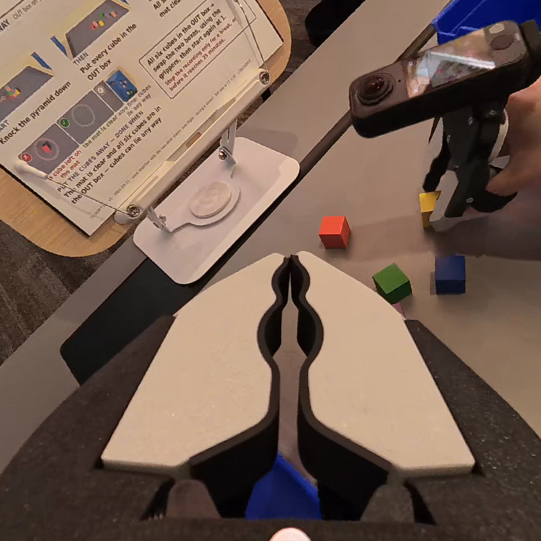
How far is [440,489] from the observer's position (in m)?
0.06

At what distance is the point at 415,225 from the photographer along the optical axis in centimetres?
40.6

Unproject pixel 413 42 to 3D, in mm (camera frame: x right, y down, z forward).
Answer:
(213, -335, 572)

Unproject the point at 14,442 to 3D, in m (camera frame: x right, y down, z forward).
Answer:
(-0.292, 0.200, 0.467)

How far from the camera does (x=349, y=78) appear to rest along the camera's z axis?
586 mm

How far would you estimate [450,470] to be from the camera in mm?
61

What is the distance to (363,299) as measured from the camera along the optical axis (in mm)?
102

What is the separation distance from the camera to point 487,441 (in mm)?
65

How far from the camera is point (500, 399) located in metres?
0.07

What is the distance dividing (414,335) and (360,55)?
632 mm

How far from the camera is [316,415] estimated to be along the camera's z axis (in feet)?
0.23

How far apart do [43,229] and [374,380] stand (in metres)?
0.36

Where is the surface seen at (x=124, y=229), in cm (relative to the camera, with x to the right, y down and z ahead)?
(-13.9, -3.8, 39.0)

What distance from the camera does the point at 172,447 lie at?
6.7 centimetres
